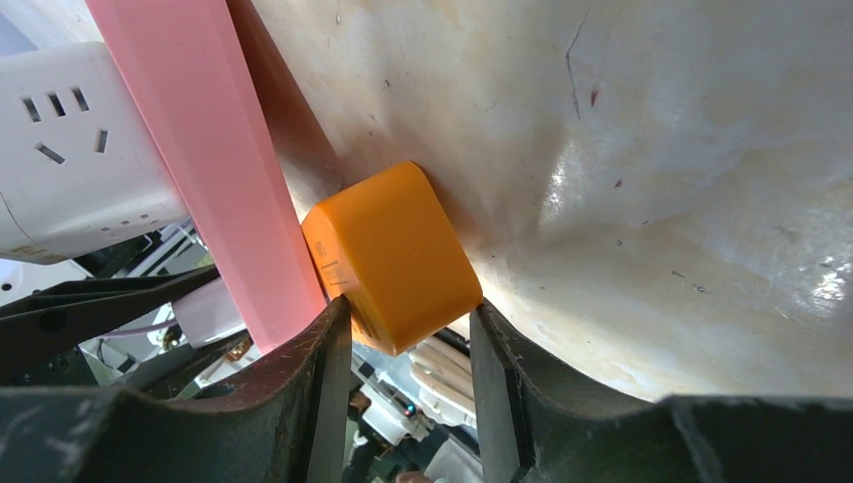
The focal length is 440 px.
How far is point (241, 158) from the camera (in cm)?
12.0
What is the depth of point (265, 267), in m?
0.142
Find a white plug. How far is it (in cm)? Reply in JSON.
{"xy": [90, 195], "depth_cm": 13.0}
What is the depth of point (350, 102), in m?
0.124
